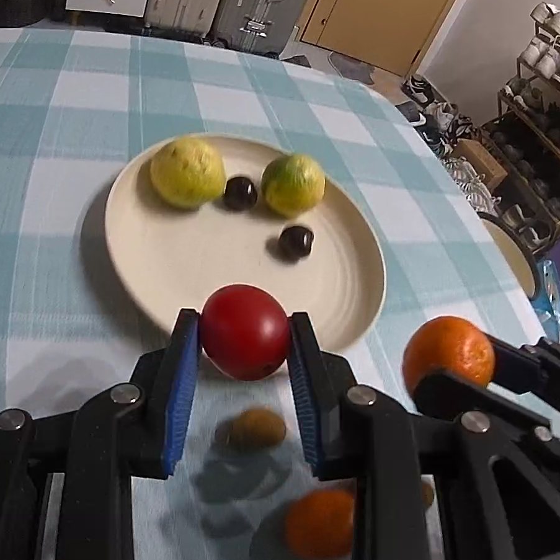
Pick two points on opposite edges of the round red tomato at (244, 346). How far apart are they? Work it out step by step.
Physical size ≈ 3.1 cm
Edge pixels: (244, 284), (244, 381)
Size in the image = 381 - 284 = 97 px
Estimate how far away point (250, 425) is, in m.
0.167
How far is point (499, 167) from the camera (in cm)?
139.6
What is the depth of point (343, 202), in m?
0.301
